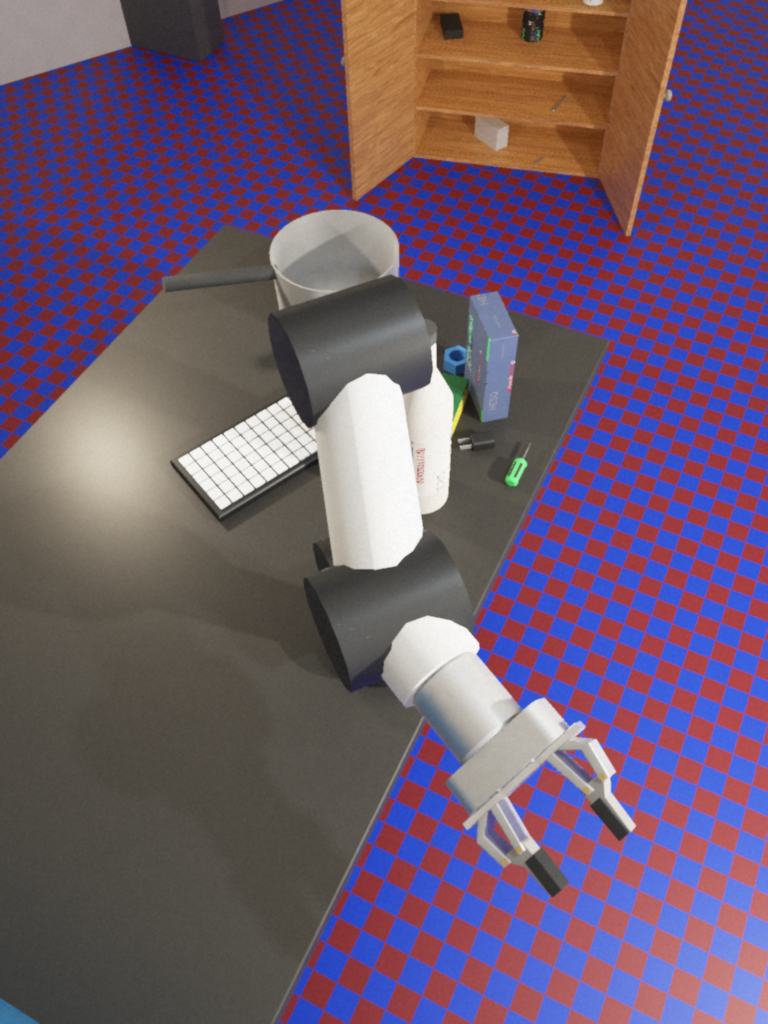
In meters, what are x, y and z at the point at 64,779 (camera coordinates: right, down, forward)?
(-0.361, 0.302, 0.994)

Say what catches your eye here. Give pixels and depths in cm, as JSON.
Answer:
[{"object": "box", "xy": [490, 355], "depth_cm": 118.6}, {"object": "pot", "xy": [313, 258], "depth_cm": 147.4}]

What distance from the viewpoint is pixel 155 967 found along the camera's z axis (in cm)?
88.0

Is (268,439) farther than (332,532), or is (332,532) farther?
(268,439)

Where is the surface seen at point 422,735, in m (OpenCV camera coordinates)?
(0.072, 0.417, 1.641)

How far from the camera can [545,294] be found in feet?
7.727

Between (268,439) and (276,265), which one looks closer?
(268,439)

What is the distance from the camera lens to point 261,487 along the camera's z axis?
1.215 metres

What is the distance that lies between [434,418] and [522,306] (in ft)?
4.546

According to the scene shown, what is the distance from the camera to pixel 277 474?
4.030ft

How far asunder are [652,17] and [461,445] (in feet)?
4.956

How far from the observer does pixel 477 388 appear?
4.195ft

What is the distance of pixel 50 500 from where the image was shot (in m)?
1.228

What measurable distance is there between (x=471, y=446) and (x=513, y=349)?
5.97 inches

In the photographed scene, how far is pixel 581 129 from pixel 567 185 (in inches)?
10.99

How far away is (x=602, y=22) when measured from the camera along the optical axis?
99.03 inches

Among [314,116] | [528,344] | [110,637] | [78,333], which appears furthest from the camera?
[314,116]

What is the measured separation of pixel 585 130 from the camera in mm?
2780
